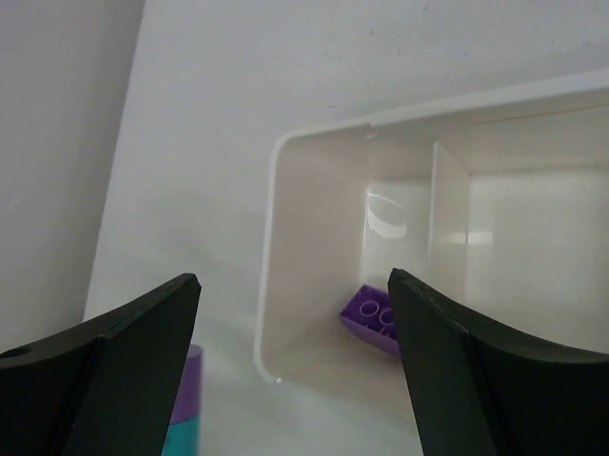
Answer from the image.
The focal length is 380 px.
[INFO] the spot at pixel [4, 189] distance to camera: 53.4 centimeters
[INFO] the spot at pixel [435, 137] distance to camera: 18.8 centimeters
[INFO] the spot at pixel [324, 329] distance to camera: 25.5 centimeters
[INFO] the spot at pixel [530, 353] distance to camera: 6.7 centimeters
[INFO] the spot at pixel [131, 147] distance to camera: 53.8 centimeters
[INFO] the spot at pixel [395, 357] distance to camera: 24.4 centimeters
